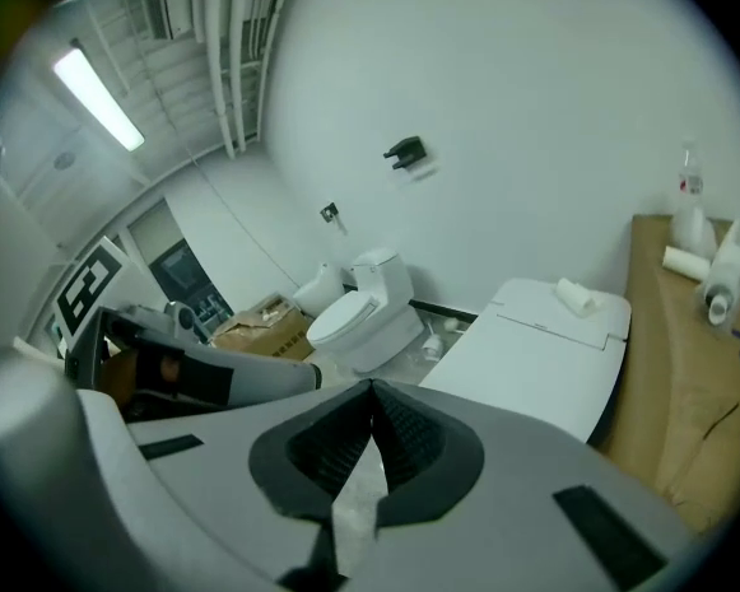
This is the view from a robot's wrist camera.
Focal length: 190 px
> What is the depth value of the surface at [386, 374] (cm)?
118.2 cm
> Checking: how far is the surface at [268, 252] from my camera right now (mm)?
2514 mm
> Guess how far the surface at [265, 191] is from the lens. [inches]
92.3 in
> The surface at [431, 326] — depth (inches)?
52.1 in
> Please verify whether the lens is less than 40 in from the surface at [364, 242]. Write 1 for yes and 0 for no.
0
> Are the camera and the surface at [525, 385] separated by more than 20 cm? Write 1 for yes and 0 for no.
1
